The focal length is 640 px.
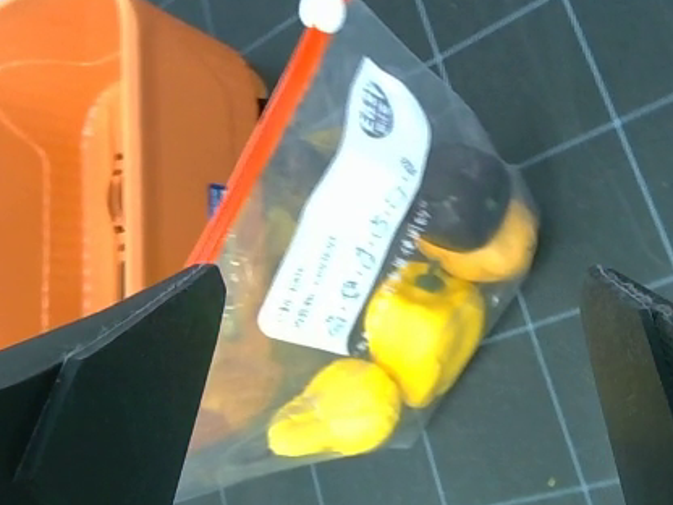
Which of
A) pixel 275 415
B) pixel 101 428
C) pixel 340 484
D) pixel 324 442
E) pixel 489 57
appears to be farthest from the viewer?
pixel 340 484

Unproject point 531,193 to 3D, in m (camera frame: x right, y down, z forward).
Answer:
(0.137, -0.041, 0.433)

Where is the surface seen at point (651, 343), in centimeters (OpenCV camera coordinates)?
(5.4, 1.6, 10.4)

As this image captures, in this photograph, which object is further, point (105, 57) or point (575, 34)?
point (105, 57)

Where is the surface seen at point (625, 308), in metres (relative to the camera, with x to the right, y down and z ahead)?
(0.055, 0.011, 0.116)

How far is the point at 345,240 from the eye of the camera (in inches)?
11.74

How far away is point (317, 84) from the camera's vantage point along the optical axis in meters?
0.258

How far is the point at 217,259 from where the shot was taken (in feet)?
0.887

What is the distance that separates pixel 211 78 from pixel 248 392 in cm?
28.0

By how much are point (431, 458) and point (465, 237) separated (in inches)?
7.71

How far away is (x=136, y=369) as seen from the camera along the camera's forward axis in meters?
0.111

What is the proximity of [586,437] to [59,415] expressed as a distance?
388 millimetres

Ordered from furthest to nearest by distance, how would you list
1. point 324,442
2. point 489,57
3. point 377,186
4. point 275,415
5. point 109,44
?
1. point 109,44
2. point 489,57
3. point 324,442
4. point 275,415
5. point 377,186

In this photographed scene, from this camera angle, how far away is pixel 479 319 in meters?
0.420

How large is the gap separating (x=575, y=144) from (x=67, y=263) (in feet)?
1.648

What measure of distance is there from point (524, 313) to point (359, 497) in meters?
0.198

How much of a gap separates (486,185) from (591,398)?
16.8 centimetres

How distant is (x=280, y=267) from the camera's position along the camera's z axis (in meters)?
0.287

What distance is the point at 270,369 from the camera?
0.322 m

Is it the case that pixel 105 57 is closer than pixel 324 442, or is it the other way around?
pixel 324 442

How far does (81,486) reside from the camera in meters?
0.097

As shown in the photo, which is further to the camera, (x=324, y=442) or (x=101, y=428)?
(x=324, y=442)

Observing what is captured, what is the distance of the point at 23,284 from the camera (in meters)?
0.631
